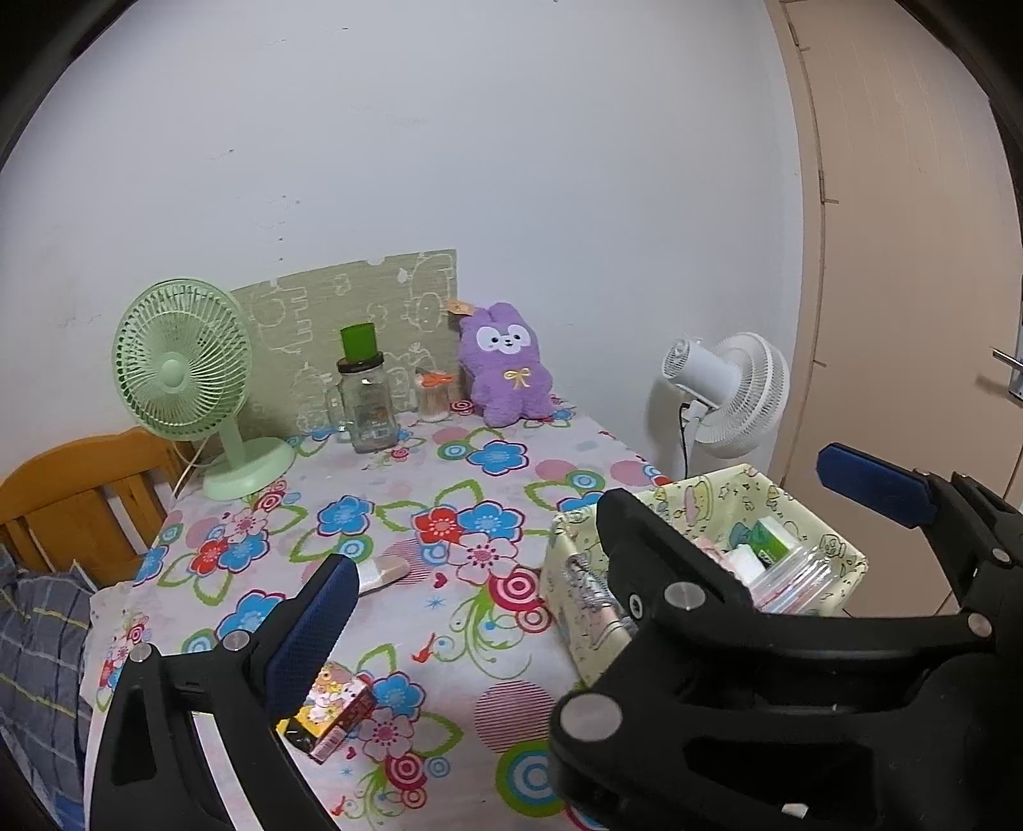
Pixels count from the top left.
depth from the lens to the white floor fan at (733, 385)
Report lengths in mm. 730
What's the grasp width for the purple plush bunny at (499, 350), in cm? 11.8
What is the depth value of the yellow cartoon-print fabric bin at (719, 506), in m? 0.312
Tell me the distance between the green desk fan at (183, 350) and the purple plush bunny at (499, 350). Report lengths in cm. 46.9
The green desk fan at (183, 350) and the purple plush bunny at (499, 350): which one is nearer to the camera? green desk fan
